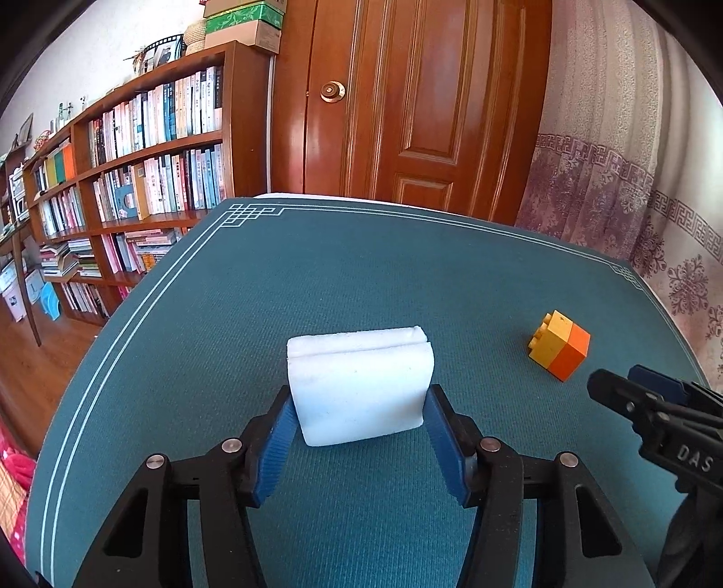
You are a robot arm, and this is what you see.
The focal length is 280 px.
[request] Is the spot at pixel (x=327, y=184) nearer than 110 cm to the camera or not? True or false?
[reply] True.
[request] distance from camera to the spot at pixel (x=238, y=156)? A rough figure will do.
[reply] About 60 cm.
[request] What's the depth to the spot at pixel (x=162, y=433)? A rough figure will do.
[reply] About 12 cm.
